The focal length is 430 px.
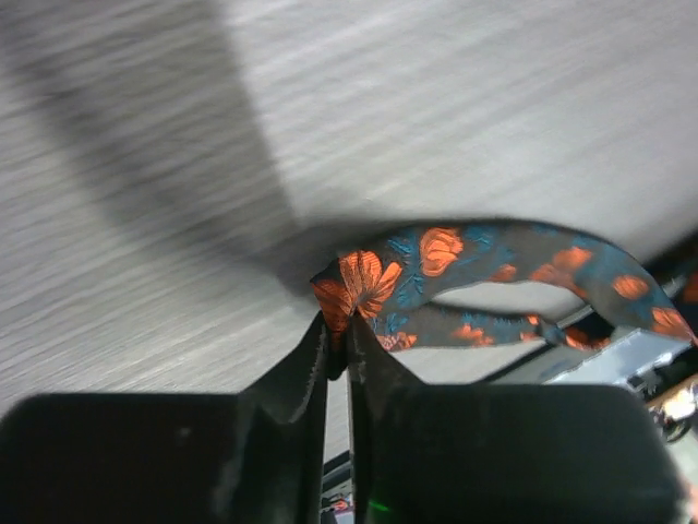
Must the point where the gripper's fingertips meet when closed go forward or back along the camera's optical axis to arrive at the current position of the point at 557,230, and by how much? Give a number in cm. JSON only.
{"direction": "forward", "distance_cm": 6.1}

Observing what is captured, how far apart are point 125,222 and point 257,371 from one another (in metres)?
0.102

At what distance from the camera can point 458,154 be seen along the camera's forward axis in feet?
0.457

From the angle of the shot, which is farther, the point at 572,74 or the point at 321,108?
the point at 572,74

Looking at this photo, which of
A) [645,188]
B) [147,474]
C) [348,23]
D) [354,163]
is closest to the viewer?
[147,474]

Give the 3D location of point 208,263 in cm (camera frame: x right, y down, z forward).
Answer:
(-4.2, 0.0, 12.7)

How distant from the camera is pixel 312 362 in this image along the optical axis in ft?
0.317

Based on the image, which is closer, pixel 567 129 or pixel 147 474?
pixel 147 474

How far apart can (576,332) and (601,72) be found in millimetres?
238

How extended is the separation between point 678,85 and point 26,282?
0.751ft

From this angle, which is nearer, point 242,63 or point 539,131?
point 242,63

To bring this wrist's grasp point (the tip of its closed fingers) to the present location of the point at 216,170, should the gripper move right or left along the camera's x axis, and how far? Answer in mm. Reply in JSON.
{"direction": "left", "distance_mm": 29}

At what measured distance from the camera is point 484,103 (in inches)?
5.01

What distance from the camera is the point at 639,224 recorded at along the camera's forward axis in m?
0.257

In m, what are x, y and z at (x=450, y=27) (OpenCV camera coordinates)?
(0.025, -0.058, 0.104)

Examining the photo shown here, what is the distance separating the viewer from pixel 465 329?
24.3cm

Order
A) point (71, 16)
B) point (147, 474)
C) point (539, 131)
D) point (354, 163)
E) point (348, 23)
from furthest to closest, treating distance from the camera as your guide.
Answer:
point (539, 131) > point (354, 163) > point (348, 23) > point (71, 16) > point (147, 474)

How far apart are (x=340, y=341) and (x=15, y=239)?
86 millimetres

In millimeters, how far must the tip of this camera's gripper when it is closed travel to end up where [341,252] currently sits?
22

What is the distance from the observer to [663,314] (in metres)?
0.263

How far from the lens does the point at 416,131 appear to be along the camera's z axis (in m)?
0.124

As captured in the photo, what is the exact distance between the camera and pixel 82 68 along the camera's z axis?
77mm

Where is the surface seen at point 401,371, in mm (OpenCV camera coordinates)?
(11, 23, 91)

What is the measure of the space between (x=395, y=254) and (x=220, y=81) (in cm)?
8.5

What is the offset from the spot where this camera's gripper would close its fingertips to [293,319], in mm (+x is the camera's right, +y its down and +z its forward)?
(-19, 3, 20)

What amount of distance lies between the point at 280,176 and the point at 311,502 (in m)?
0.078

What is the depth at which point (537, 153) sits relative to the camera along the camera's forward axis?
0.517ft
